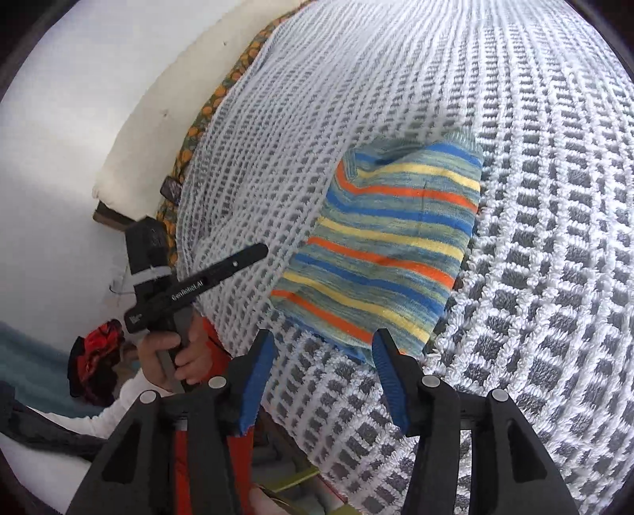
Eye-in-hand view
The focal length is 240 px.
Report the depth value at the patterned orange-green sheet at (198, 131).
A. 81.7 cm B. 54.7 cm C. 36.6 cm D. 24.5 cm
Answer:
A. 81.7 cm
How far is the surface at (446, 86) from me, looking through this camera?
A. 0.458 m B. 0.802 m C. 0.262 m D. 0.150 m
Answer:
C. 0.262 m
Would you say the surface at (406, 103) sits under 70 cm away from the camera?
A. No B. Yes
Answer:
B. Yes
